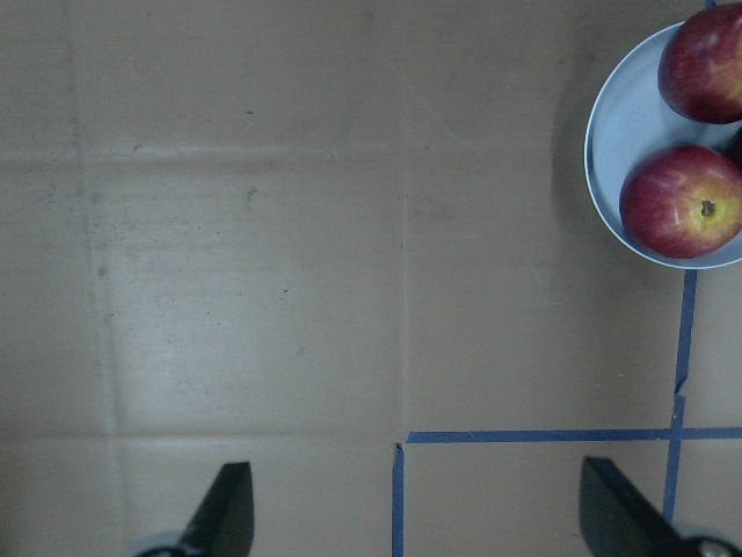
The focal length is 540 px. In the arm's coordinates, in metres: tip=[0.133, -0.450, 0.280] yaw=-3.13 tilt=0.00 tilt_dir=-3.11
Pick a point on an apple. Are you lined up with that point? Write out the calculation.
Apple: at (681, 196)
Spot straight below the gripper: (390, 315)
Gap right in the image ≈ 0.192 m
Gap up in the image ≈ 0.087 m
Image right, in the arm's axes = (cos(yaw), sin(yaw)) = (cos(-3.13), sin(-3.13)) = (-1.000, -0.012)
Image up, in the arm's axes = (-sin(yaw), cos(yaw)) = (0.012, -1.000)
Move = gap right * image right + gap up * image up = 0.192 * (-1.000, -0.012) + 0.087 * (0.012, -1.000) = (-0.191, -0.089) m
New position = tip + move = (0.133, -0.450) + (-0.191, -0.089) = (-0.058, -0.539) m
Distance to move = sqrt((-0.191)^2 + (-0.089)^2) = 0.211 m
Lined up (within 0.02 m)? 0.211 >= 0.02, so no
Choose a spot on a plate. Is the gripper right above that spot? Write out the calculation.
Plate: at (632, 124)
Spot straight below the gripper: (390, 315)
Gap right in the image ≈ 0.187 m
Gap up in the image ≈ 0.145 m
Image right, in the arm's axes = (cos(yaw), sin(yaw)) = (cos(-3.13), sin(-3.13)) = (-1.000, -0.012)
Image up, in the arm's axes = (-sin(yaw), cos(yaw)) = (0.012, -1.000)
Move = gap right * image right + gap up * image up = 0.187 * (-1.000, -0.012) + 0.145 * (0.012, -1.000) = (-0.185, -0.147) m
New position = tip + move = (0.133, -0.450) + (-0.185, -0.147) = (-0.052, -0.597) m
Distance to move = sqrt((-0.185)^2 + (-0.147)^2) = 0.236 m
Lined up (within 0.02 m)? 0.236 >= 0.02, so no
